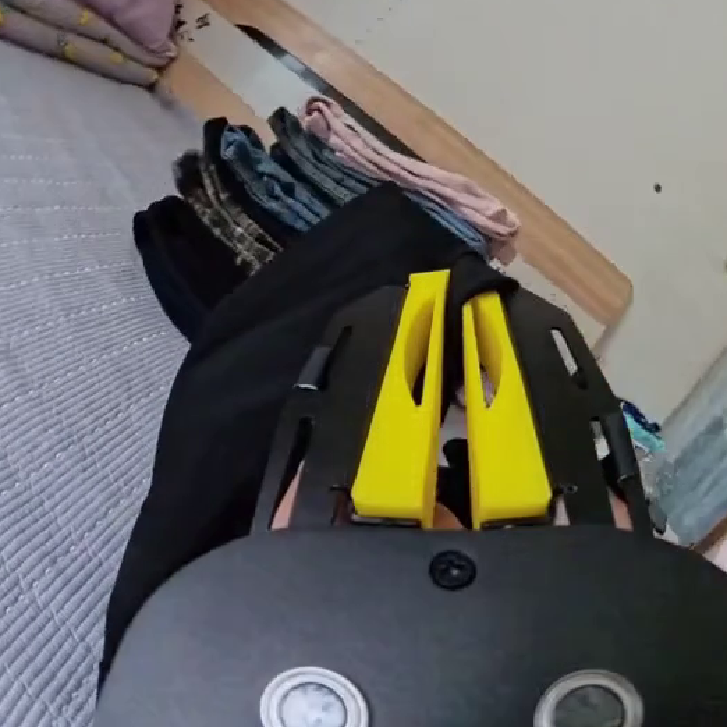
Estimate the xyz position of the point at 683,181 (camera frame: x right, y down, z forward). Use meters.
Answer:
(1.165, -0.622, 0.997)

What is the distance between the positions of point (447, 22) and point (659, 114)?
2.823 feet

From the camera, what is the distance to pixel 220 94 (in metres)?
1.165

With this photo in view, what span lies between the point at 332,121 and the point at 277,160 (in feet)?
0.403

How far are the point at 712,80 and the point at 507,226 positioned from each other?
1.333 m

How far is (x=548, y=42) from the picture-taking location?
3.000ft

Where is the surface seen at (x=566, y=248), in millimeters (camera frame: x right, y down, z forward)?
(705, -385, 1199)

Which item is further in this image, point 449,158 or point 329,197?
point 449,158

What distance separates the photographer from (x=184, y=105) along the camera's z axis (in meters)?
1.202

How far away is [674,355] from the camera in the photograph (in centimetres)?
128.8

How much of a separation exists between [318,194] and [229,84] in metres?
0.956

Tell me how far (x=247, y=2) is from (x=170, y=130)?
586mm

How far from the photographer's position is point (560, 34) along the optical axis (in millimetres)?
888

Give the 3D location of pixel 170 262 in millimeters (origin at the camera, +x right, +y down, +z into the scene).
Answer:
(-333, -150, 625)

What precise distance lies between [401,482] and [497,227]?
570mm

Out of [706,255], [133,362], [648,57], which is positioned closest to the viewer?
[133,362]

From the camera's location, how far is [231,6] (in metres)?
1.067

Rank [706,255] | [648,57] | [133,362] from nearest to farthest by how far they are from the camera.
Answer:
[133,362] → [648,57] → [706,255]

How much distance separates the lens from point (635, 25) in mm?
786

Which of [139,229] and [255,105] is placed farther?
[255,105]

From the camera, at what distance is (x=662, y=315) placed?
1232 mm

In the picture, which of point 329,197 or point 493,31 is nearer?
point 329,197

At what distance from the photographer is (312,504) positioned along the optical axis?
72mm
